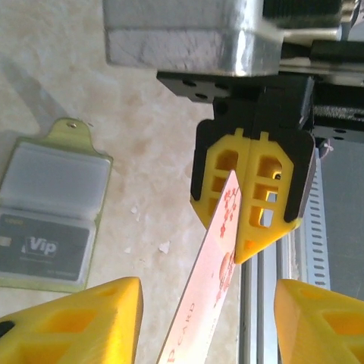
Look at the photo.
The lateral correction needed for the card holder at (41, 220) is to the left.
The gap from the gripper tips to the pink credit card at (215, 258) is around 2.1 cm.
